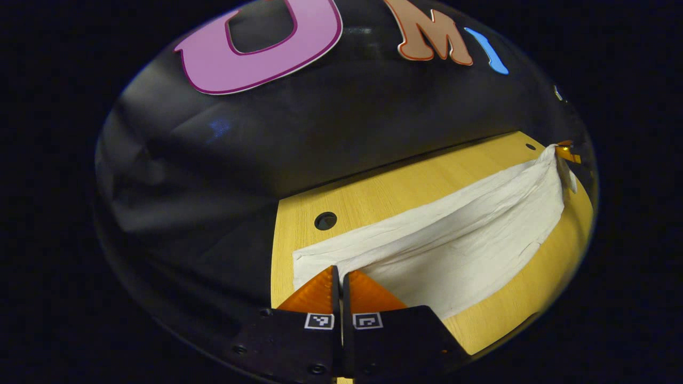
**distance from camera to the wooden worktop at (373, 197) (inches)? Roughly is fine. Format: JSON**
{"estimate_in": 16}

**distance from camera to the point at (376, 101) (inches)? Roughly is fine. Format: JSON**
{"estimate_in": 11}

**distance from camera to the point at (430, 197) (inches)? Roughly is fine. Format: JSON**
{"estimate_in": 14}

